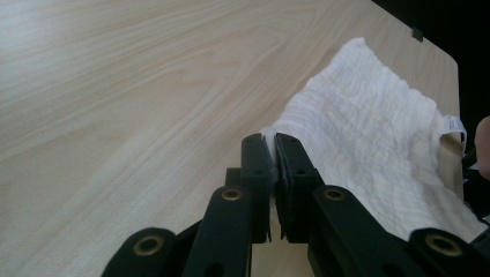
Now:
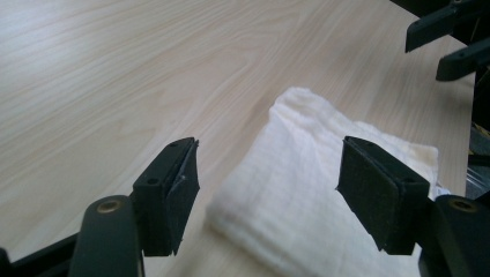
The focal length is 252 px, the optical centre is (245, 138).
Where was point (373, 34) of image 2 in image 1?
[377, 34]
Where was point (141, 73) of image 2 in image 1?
[193, 35]
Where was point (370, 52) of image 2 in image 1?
[377, 48]
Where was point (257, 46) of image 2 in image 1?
[286, 29]
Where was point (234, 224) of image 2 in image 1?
hidden
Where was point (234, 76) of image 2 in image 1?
[271, 50]
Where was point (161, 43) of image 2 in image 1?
[206, 14]
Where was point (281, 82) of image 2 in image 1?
[310, 60]
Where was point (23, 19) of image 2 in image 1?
out of view
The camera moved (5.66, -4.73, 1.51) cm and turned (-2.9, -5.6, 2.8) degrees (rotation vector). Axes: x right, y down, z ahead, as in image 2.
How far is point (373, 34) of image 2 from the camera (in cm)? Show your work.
In image 1: (377, 34)
Lens distortion: small
Corrected for the turn = (377, 34) rotated by (2.9, 5.6, -2.8) degrees = (408, 4)
Disparity in x = 408 - 373 = 35 px
Pixels from centre = 408 - 245 = 163 px
Depth = (focal length × move right - pixels from centre × move ahead) / disparity = (252 × 5.66 - 163 × 1.51) / 35 = (1426.32 - 246.13) / 35 = 1180.19 / 35 = 33.7 cm
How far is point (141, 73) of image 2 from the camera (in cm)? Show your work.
In image 1: (193, 35)
Lens distortion: small
Corrected for the turn = (193, 35) rotated by (2.9, 5.6, -2.8) degrees = (212, 24)
Disparity in x = 212 - 141 = 71 px
Pixels from centre = 212 - 245 = -33 px
Depth = (focal length × move right - pixels from centre × move ahead) / disparity = (252 × 5.66 - (-33) × 1.51) / 71 = (1426.32 - (-49.83)) / 71 = 1476.15 / 71 = 20.8 cm
